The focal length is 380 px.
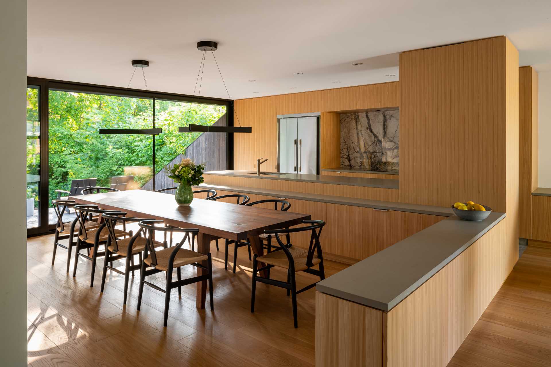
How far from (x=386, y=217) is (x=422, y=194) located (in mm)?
493

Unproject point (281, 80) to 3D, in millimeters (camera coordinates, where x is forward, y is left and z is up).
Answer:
(6062, -104, 1664)

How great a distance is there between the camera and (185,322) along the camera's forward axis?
118 inches

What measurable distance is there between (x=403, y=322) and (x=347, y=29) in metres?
2.69

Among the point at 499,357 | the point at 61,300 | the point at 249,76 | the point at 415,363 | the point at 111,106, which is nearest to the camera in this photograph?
the point at 415,363

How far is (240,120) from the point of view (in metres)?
8.67

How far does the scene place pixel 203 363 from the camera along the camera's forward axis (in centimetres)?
243

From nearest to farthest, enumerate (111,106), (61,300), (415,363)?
1. (415,363)
2. (61,300)
3. (111,106)

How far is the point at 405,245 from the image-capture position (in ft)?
8.38

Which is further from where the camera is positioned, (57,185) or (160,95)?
(160,95)

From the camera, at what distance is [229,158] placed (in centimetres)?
882

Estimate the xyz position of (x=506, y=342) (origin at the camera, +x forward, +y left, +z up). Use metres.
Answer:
(2.73, -1.68, -1.16)

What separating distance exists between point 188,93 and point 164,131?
1222 mm

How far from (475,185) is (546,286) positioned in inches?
49.3

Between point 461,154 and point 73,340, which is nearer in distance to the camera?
point 73,340

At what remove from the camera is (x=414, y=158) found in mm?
4227

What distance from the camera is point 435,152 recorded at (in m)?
4.08

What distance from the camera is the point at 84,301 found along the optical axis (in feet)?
11.1

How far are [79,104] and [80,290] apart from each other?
3847 mm

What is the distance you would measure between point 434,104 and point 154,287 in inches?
131

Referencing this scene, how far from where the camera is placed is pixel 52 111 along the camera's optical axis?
6043 millimetres

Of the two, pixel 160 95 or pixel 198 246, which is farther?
pixel 160 95

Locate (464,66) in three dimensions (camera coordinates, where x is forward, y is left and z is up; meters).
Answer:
(3.83, -1.92, 1.19)
